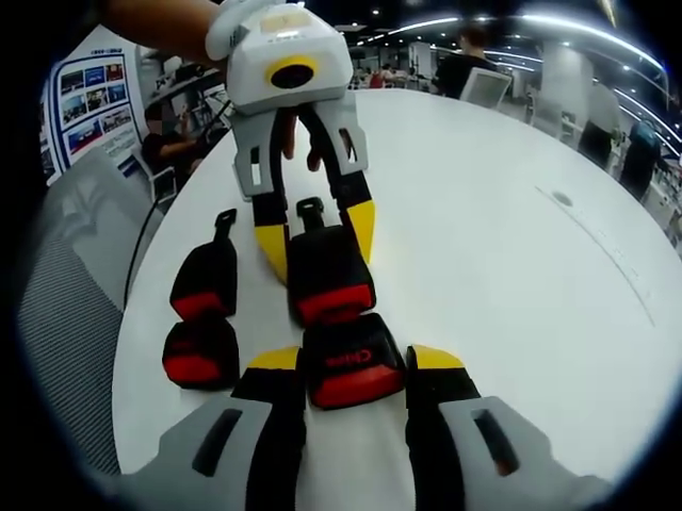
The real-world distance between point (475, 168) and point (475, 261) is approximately 0.200 m.
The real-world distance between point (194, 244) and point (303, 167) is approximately 0.194 m.
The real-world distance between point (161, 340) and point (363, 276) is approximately 0.176 m.
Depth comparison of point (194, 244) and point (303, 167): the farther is point (303, 167).
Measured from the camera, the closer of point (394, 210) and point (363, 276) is point (363, 276).
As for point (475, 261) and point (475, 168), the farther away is point (475, 168).
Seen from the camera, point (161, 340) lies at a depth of 0.132 m.
